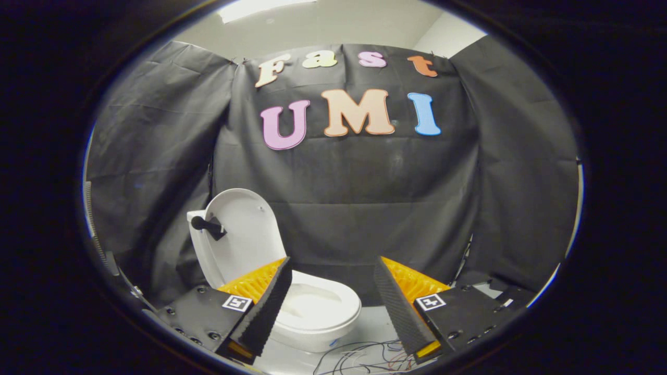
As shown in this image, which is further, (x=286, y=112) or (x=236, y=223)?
(x=286, y=112)

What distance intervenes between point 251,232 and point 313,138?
0.574 metres

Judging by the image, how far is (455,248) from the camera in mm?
763

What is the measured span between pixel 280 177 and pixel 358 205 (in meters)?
0.434

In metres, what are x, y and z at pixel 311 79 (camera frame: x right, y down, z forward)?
(-0.139, -0.737, 0.738)

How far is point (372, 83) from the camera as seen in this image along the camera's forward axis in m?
0.709

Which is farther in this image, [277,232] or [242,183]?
[242,183]

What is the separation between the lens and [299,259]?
2.873 feet

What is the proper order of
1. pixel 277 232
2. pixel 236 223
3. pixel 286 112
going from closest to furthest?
pixel 236 223
pixel 277 232
pixel 286 112

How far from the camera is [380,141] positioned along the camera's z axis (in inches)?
30.00

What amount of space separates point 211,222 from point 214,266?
16.4 cm

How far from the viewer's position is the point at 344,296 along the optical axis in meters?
0.437

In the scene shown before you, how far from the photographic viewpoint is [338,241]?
844 mm

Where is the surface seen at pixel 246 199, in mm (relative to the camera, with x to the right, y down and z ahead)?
(-342, 21, 586)

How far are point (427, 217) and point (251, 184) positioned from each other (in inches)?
38.09

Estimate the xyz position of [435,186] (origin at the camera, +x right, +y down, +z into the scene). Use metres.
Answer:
(0.499, -0.048, 0.763)

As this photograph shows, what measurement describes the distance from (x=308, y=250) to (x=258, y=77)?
1.295 metres

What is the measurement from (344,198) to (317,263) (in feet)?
1.452

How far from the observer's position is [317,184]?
0.833 meters

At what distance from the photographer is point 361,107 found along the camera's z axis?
0.735 metres

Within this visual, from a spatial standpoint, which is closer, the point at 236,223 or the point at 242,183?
the point at 236,223

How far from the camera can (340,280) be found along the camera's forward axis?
0.858m

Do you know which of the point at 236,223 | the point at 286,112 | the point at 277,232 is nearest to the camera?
the point at 236,223
